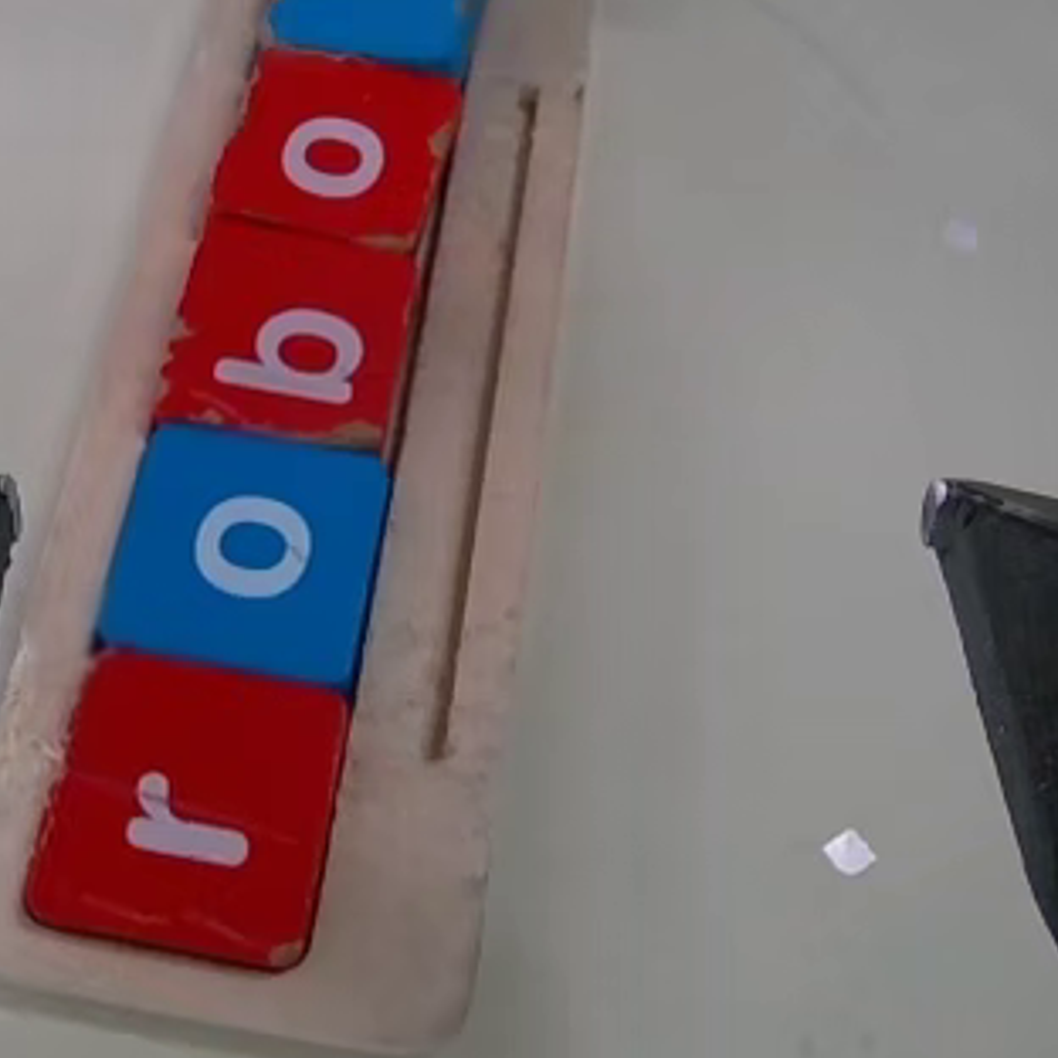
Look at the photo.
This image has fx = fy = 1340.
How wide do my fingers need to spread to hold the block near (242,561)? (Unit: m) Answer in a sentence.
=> The real-world width of the block near (242,561) is close to 0.031 meters.
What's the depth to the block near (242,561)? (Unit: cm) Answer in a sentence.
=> The camera is separated from the block near (242,561) by 16.5 centimeters.
